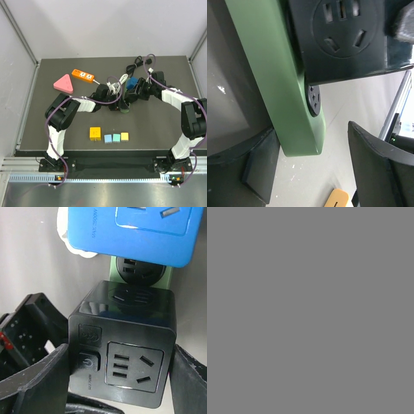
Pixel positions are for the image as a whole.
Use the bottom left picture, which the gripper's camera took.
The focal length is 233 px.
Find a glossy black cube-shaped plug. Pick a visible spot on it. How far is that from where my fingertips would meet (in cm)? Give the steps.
Where the fingertips would meet: pixel (121, 349), depth ≈ 14.9 cm
Glossy black cube-shaped plug: pixel (124, 345), depth ≈ 11.8 cm
Forward = object depth − fingertip depth = 11.8 − 14.9 = -3.1 cm
Right of the fingertips ≈ 0.2 cm
Down from the fingertips ≈ -0.6 cm
Total distance = √(forward² + right² + down²) = √((-3.1)² + 0.2² + (-0.6)²) = 3.2 cm
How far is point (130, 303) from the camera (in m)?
0.13
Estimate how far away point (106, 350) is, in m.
0.12
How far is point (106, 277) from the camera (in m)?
0.25
